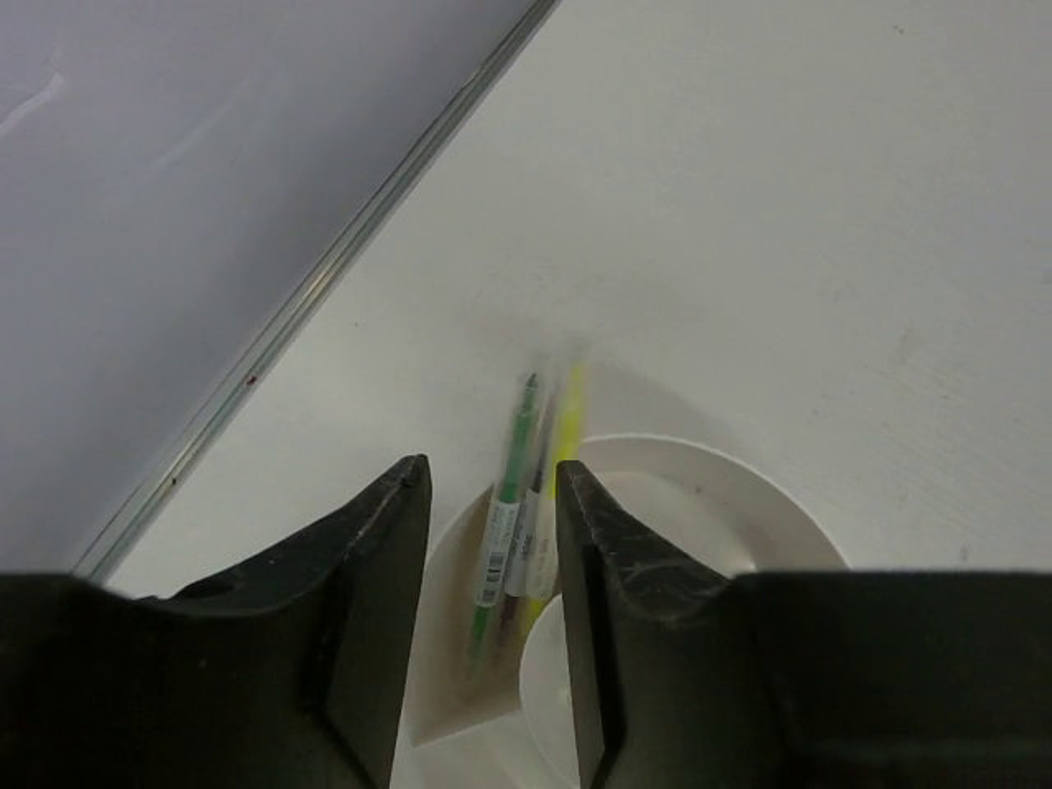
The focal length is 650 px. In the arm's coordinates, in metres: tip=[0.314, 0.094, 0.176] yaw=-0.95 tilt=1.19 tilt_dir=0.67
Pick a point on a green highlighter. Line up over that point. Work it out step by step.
Green highlighter: pixel (505, 500)
Spot straight below the gripper: (520, 510)
Gap right in the image ≈ -0.005 m
Gap up in the image ≈ 0.003 m
Image right, in the arm's axes = (cos(yaw), sin(yaw)) = (cos(-0.95), sin(-0.95)) = (0.582, -0.813)
Image up, in the arm's axes = (-sin(yaw), cos(yaw)) = (0.813, 0.582)
Move = gap right · image right + gap up · image up = -0.005 · (0.582, -0.813) + 0.003 · (0.813, 0.582) = (0.000, 0.006) m
Goal = tip + move = (0.314, 0.094) + (0.000, 0.006) = (0.314, 0.100) m
Distance to move = √(0.000² + 0.006²) = 0.006 m
Lined up before moving (within 0.02 m)? 0.006 < 0.02, so yes
